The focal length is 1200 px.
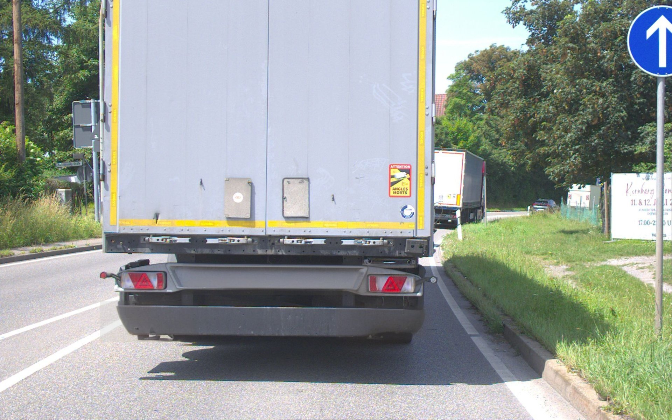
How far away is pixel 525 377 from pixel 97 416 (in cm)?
370

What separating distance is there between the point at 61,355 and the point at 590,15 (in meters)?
28.4

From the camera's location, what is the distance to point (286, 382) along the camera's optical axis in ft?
31.3

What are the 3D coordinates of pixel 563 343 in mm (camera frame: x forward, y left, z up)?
(10096, -1934, -1152)

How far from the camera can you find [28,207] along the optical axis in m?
29.9

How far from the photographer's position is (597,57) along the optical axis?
36820mm

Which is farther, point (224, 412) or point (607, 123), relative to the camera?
point (607, 123)

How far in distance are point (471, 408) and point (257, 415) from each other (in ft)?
5.22

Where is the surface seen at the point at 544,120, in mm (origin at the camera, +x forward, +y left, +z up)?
(36686, -6438, 2583)

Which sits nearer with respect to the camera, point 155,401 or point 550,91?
point 155,401

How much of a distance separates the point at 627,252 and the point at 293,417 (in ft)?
72.9

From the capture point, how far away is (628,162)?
35645 millimetres

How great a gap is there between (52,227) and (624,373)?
76.5 ft

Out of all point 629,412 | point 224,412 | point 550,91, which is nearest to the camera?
point 629,412

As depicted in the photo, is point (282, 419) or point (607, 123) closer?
point (282, 419)

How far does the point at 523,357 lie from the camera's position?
11075mm

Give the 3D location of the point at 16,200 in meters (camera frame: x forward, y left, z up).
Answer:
(32.19, 8.52, 0.14)

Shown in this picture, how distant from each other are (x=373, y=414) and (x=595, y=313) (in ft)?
15.9

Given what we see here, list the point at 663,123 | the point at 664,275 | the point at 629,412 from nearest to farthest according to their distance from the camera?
the point at 629,412
the point at 664,275
the point at 663,123

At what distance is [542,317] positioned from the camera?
12.5m

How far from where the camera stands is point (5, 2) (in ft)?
132

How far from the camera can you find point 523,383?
31.6 feet

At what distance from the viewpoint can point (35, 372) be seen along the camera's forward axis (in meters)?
9.85
